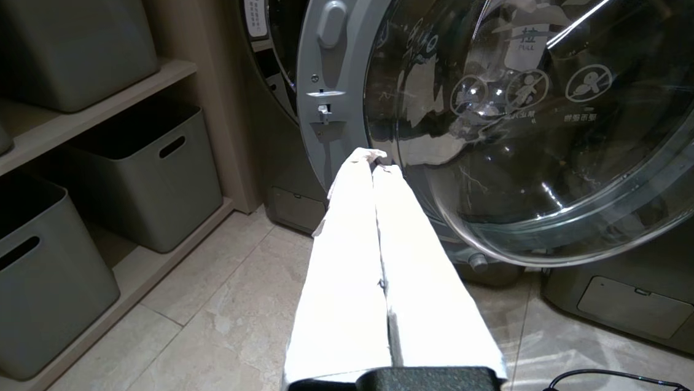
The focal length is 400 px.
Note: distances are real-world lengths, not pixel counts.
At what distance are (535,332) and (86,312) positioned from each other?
98.1 cm

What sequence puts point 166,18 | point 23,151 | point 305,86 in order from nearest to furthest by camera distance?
point 305,86, point 23,151, point 166,18

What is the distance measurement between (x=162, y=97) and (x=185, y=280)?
488 mm

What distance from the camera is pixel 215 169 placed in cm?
111.9

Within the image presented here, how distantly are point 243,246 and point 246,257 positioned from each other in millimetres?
41

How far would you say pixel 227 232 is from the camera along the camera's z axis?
3.708 ft

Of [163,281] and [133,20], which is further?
[163,281]

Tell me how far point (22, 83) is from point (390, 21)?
2.582 feet

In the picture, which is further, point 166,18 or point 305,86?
point 166,18

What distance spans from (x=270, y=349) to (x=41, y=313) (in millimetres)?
462

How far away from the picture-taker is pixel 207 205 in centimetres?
113.1

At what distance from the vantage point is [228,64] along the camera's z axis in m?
0.950

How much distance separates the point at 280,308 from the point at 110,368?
0.385 meters

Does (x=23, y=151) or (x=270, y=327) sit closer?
(x=23, y=151)

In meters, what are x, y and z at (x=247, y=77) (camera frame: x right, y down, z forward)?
(-0.232, -0.274, 0.913)

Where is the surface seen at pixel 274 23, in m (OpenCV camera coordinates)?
(-0.146, -0.344, 0.788)

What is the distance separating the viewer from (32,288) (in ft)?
2.433

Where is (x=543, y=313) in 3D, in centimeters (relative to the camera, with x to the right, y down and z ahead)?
(43.6, 26.1, 90.1)

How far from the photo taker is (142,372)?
2.752 feet

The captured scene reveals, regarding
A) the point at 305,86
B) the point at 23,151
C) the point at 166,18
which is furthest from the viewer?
the point at 166,18

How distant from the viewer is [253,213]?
119.2cm

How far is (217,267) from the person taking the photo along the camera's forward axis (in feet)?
3.439

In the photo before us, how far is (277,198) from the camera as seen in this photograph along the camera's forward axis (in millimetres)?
1095
